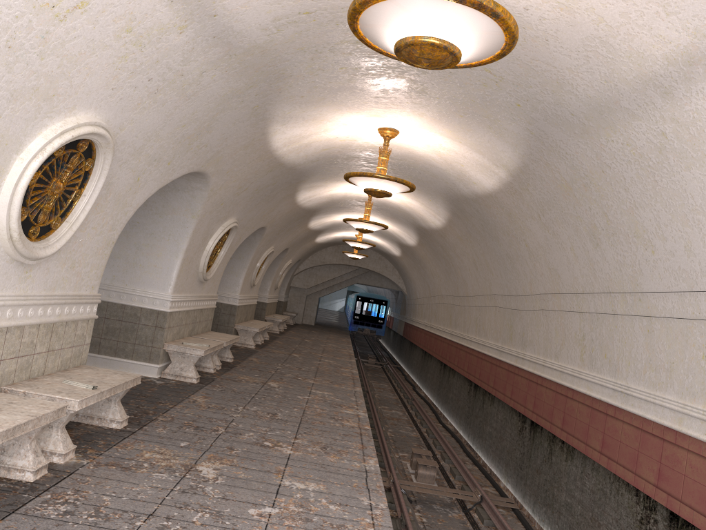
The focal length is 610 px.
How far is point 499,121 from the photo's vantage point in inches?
264

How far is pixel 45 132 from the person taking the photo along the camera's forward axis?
13.7ft

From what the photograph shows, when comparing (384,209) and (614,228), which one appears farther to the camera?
(384,209)

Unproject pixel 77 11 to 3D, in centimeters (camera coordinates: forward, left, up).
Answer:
(358, 161, 149)

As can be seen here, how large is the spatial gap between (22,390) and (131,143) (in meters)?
2.24

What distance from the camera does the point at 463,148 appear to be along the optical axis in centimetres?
817

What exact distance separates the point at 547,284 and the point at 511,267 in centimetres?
158

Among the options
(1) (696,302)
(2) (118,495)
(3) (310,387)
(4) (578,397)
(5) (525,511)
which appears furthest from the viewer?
(3) (310,387)

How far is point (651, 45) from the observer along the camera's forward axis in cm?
407

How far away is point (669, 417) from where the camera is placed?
5524 millimetres

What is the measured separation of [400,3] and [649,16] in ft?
5.65

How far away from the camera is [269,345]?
16474 mm

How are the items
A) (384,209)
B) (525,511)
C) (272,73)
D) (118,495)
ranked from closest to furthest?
(118,495), (272,73), (525,511), (384,209)

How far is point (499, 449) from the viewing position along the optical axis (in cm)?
1083

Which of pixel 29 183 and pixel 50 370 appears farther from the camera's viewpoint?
pixel 50 370

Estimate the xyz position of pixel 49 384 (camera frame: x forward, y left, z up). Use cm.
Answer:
(503, 250, -98)

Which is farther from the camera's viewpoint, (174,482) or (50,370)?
(50,370)

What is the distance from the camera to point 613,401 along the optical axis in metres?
6.62

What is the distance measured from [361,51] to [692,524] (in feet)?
16.4

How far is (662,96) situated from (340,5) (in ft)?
8.28

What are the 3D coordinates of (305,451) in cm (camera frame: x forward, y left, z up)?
(627, 49, -191)

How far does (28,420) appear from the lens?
3.94m

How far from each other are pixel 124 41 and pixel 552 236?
574 centimetres
